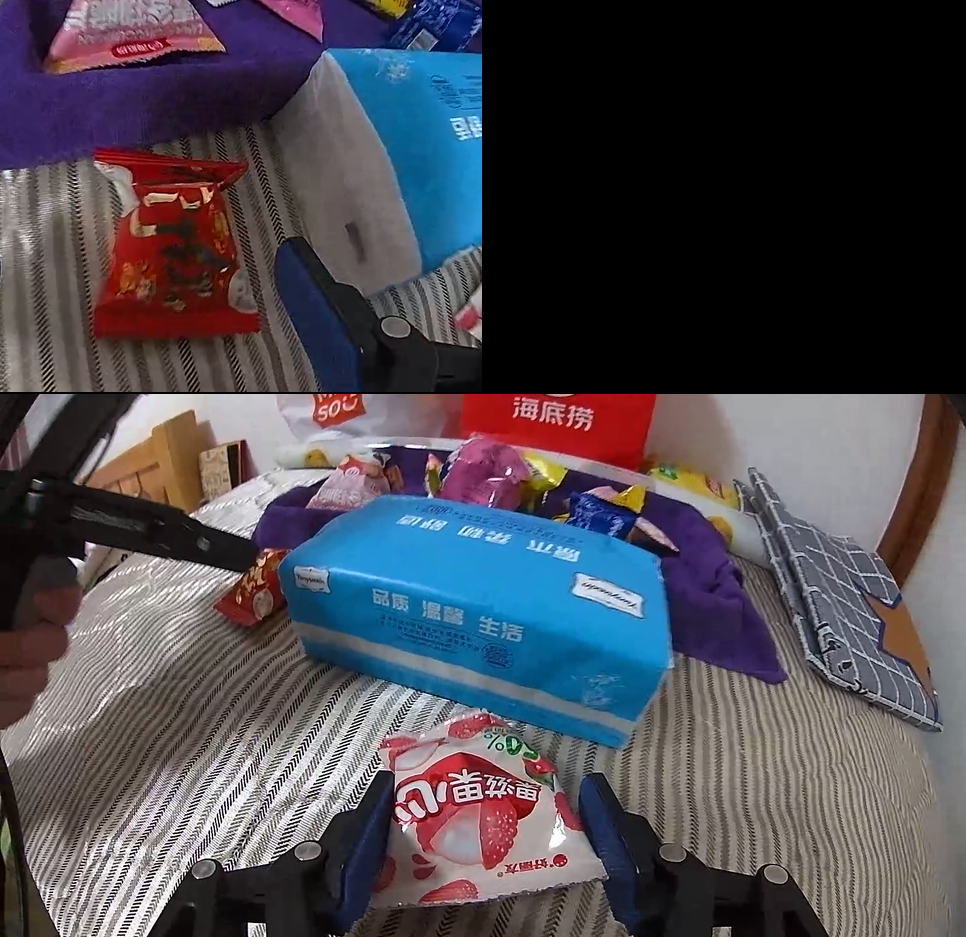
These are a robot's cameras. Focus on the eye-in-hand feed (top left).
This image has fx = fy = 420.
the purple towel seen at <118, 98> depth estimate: 13.8cm
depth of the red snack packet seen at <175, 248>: 13.1cm
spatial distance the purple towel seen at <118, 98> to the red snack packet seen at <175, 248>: 5.5cm
